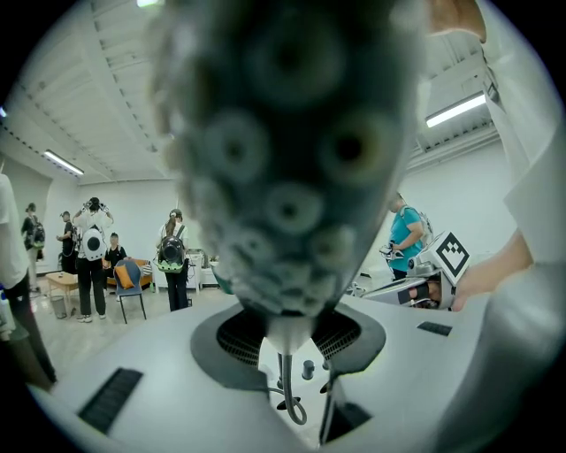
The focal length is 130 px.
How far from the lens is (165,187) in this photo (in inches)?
101.24

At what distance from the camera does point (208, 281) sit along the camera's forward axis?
275.0 cm

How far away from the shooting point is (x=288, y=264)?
85 millimetres

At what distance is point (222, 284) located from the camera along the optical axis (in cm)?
241.9

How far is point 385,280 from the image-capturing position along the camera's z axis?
2347 millimetres

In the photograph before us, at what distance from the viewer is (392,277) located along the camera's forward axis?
7.714ft
